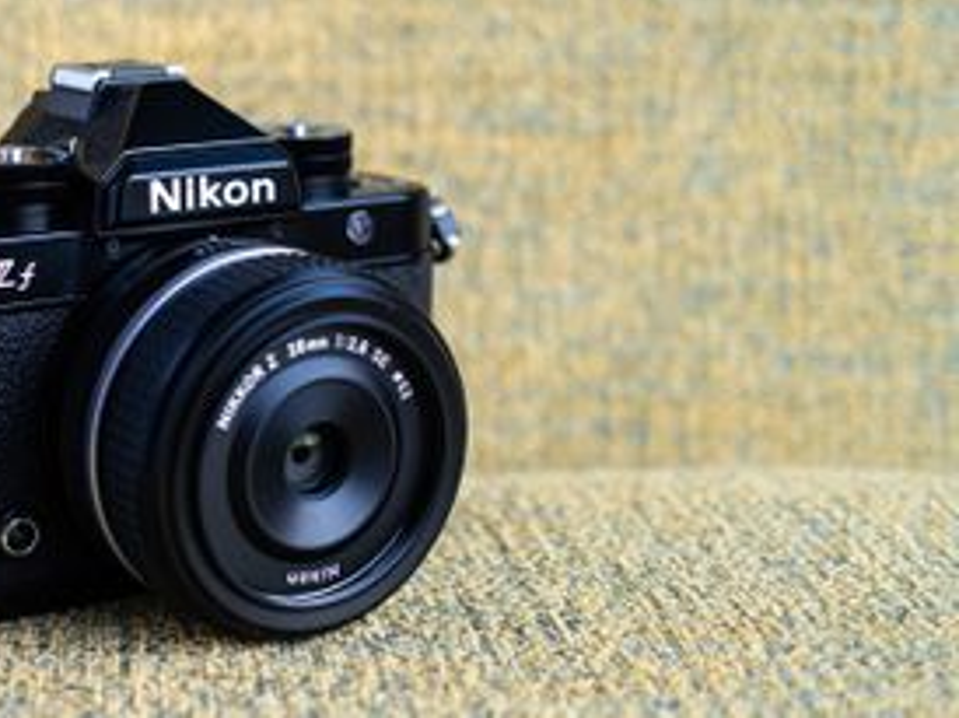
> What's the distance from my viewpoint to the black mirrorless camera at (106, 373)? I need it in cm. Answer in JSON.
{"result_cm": 62.0}
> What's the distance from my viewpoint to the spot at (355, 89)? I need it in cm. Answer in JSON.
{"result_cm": 79.0}
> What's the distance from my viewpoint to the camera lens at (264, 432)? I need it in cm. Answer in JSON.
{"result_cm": 62.1}
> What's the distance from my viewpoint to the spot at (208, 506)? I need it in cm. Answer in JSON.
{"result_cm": 61.6}
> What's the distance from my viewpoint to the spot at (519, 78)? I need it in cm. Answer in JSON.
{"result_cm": 79.8}
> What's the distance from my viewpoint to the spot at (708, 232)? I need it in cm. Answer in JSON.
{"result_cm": 81.1}
